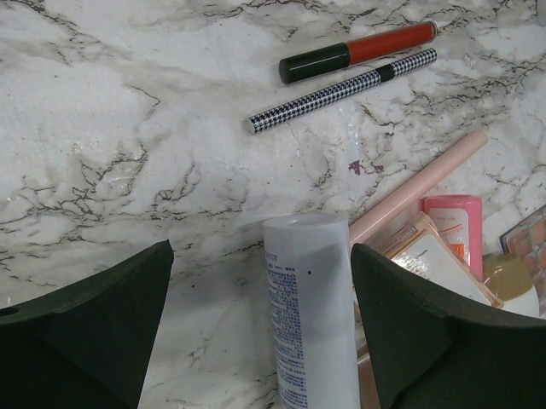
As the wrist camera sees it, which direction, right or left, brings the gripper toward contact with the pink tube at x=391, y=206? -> Right
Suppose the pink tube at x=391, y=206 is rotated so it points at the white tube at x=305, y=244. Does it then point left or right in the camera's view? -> Left
